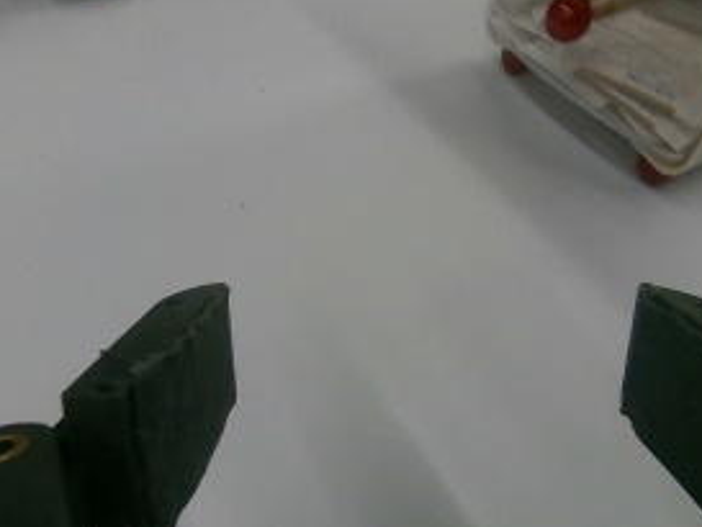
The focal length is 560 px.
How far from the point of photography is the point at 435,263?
0.197 m

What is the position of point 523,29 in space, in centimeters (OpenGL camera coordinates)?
(7.6, 10.3, -24.3)

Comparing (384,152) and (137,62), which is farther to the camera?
(137,62)

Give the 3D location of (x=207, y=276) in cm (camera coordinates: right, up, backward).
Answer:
(-4.8, -0.4, -18.9)

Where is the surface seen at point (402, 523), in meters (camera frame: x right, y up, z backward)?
(0.013, -0.066, -0.140)

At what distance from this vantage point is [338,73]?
0.896 feet

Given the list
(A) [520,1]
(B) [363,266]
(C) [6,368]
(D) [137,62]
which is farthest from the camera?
(D) [137,62]

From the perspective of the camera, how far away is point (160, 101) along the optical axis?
0.252 meters

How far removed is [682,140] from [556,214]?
5.2 cm

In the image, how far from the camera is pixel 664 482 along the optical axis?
0.492 ft

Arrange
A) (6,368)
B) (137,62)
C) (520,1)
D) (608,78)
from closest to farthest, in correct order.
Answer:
(6,368)
(608,78)
(520,1)
(137,62)

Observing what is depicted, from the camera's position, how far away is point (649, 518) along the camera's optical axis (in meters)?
0.143

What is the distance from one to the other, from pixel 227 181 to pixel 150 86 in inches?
3.00

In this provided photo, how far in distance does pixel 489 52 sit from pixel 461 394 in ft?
0.665

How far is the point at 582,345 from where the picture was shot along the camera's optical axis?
0.178m

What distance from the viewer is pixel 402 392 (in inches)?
6.46

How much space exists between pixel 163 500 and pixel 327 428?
0.090 meters

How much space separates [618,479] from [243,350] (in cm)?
11.4

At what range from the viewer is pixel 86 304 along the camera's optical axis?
0.179m

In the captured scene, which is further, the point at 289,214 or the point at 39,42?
the point at 39,42

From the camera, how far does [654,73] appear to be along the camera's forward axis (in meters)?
0.201

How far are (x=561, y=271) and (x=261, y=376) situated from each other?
0.367 ft
